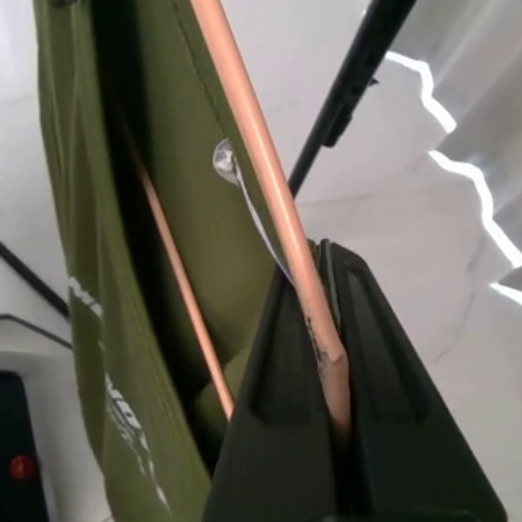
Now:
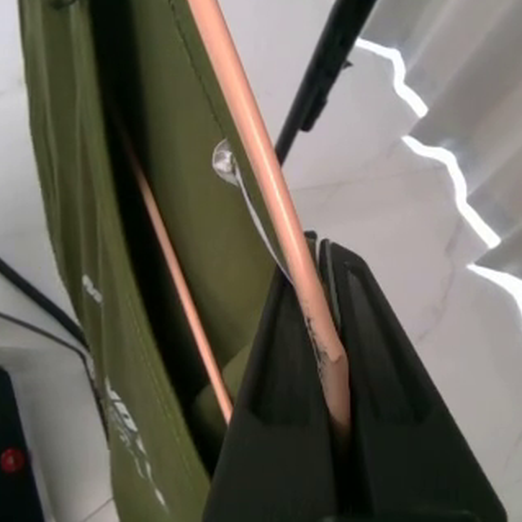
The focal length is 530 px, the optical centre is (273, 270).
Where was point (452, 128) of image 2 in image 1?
[480, 144]
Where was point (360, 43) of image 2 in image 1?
[388, 56]
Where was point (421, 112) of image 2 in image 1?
[449, 127]
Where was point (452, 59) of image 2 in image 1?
[482, 74]
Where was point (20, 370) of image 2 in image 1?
[33, 377]
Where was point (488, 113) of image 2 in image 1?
[517, 130]
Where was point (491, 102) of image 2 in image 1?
[521, 119]
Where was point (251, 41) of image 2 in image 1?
[278, 51]
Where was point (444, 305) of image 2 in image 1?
[464, 324]
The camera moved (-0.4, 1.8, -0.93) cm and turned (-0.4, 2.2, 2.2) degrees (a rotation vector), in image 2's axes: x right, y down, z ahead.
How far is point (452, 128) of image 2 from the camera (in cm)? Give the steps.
In image 1: (480, 144)
Lens distortion: small
Without the rotation = (480, 144) rotated by (0.4, -2.2, -2.2) degrees = (452, 134)
Disparity in y = 134 - 128 = 6 px, too small to triangulate
Depth by eye ≈ 139.2 cm
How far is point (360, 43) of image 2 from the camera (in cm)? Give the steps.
In image 1: (388, 56)
Lens distortion: small
Without the rotation = (388, 56) rotated by (0.4, -2.2, -2.2) degrees = (359, 49)
Disparity in y = 49 - 43 = 6 px, too small to triangulate
Depth by eye ≈ 160.5 cm
